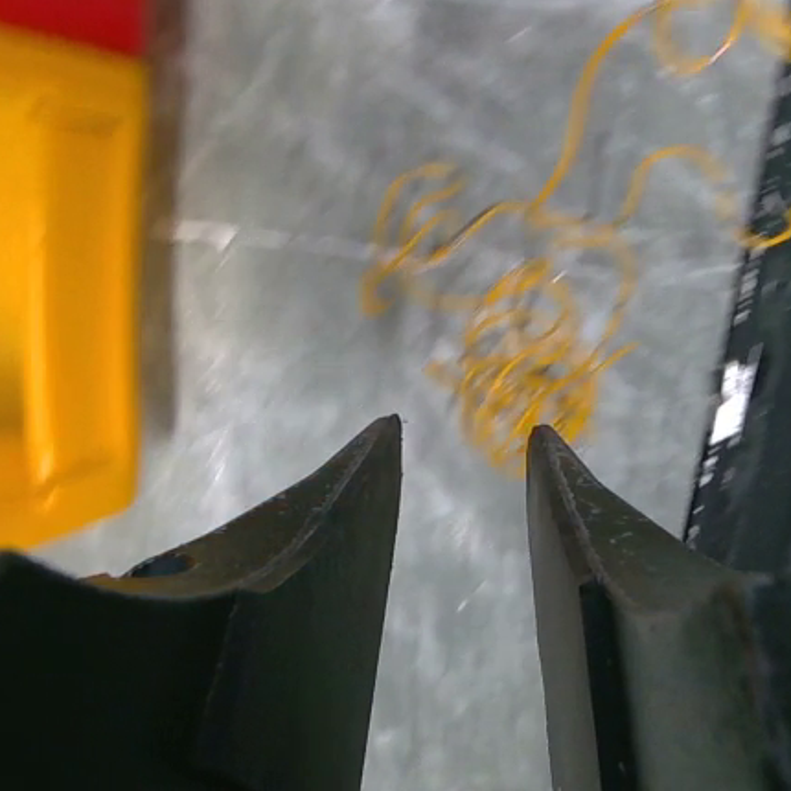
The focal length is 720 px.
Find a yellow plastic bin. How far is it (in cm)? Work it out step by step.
Position in the image: (22, 120)
Endpoints: (25, 32), (25, 545)
Size in the image = 545 - 32 = 513 px
Real size ≈ 11.9 cm
Distance from the camera = focal length * real size / size in the image = 720 * 11.9 / 513 = 16.7 cm
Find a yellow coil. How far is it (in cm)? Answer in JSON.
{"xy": [528, 368], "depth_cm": 24.5}
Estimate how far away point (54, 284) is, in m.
0.17
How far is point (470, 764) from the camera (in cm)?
28.0
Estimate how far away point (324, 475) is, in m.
0.11
